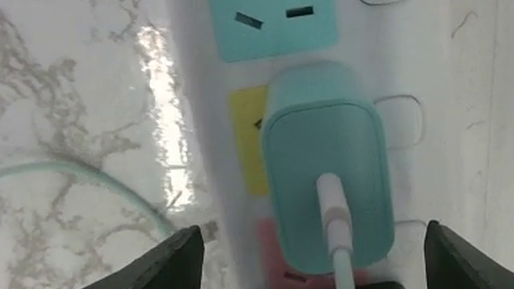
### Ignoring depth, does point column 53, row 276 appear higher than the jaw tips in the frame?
no

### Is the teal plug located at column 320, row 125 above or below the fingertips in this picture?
above

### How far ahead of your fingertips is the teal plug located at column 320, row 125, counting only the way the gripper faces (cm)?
around 1.3 centimetres

